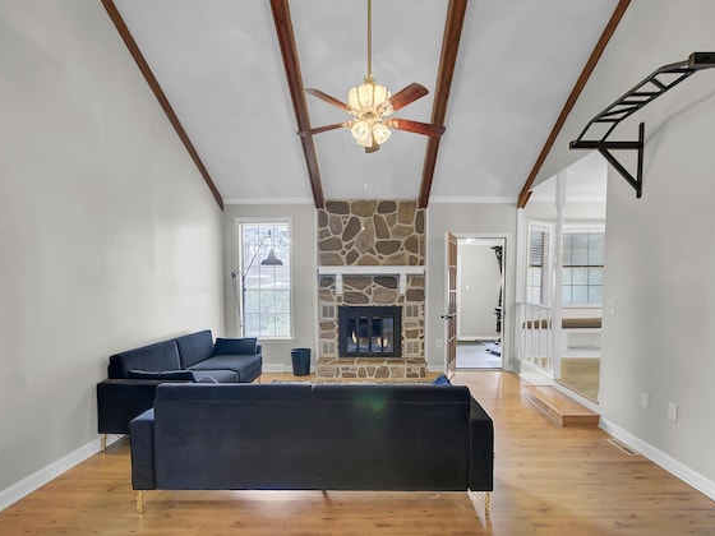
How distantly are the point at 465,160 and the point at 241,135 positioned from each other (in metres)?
3.07

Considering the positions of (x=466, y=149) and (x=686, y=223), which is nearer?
(x=686, y=223)

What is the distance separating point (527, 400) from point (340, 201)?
3932mm

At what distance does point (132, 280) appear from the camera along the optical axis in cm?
394

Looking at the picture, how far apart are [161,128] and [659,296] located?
543 centimetres

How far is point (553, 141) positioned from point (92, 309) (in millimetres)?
5461

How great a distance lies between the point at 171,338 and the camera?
15.2ft

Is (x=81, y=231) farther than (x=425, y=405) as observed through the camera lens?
Yes

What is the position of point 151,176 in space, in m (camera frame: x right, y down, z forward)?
(-2.33, -1.04, 4.29)

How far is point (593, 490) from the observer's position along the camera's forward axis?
8.65 feet

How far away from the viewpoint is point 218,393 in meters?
2.48

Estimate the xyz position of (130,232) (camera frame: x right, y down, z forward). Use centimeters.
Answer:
(-235, -37, 394)

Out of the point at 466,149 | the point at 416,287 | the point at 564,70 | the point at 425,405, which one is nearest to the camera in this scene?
the point at 425,405

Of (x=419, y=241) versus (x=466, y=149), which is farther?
(x=419, y=241)

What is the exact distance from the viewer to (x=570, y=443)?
11.0ft

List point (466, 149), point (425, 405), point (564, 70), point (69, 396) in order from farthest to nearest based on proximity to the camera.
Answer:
point (466, 149)
point (564, 70)
point (69, 396)
point (425, 405)

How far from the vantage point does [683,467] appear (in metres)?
2.69

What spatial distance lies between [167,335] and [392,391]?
334 cm

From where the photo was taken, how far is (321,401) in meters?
2.45

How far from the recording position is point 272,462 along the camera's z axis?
97.7 inches

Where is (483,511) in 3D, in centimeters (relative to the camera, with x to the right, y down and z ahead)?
(85, 164, 245)

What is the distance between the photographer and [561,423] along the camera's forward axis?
3729 mm

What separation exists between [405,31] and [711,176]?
117 inches
